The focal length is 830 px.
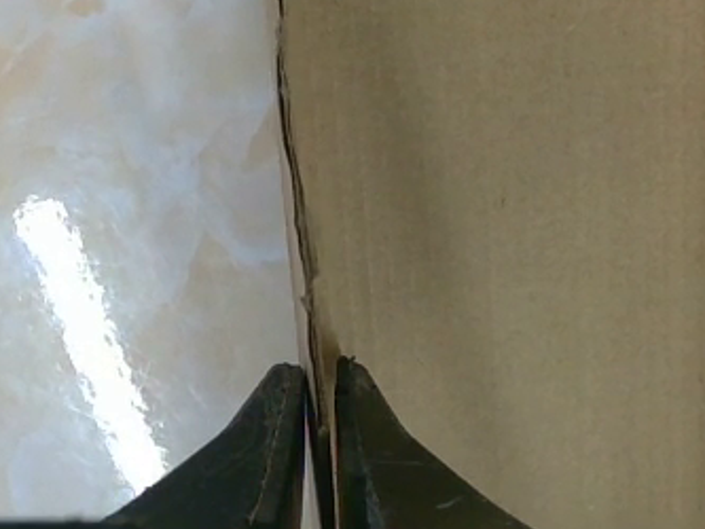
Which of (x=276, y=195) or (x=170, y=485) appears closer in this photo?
(x=170, y=485)

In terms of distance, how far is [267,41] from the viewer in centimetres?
16.5

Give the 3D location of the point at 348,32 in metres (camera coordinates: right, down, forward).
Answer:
(-0.001, -0.043, 0.153)

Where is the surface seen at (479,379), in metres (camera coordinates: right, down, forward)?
(0.026, 0.024, 0.170)

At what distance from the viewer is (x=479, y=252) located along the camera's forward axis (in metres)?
0.164

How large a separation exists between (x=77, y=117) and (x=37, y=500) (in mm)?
88

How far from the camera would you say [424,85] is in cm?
15.6

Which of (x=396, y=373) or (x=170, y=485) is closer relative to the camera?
(x=170, y=485)

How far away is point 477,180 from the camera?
16.1 centimetres

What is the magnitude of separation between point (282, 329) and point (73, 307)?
0.046 m

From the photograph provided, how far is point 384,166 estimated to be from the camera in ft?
0.521

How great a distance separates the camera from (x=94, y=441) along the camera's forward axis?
0.183m

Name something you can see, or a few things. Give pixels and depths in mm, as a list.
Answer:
- paper box (513, 193): 162 mm

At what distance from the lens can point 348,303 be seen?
16.4cm

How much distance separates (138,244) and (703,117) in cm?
11.5

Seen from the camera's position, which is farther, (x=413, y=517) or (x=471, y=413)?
(x=471, y=413)

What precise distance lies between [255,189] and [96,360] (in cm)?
5.2

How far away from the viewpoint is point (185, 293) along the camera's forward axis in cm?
17.5
